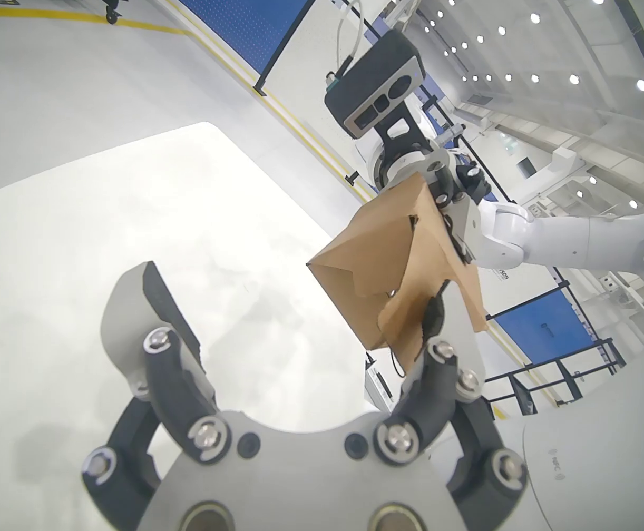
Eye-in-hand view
* **the spot at (554, 413) depth value:** 36.9 cm.
* **the spot at (194, 189) z-depth:** 43.6 cm.
* **the spot at (387, 242) camera distance:** 13.9 cm.
* **direct distance the spot at (194, 189)–the spot at (333, 282):** 39.0 cm.
* **far object the spot at (333, 282) vs the spot at (272, 236):** The spot at (272, 236).
* **farther item, the spot at (471, 93) vs the spot at (543, 347):** The spot at (471, 93).
* **distance the spot at (554, 413) to the spot at (543, 347):** 462.7 cm.
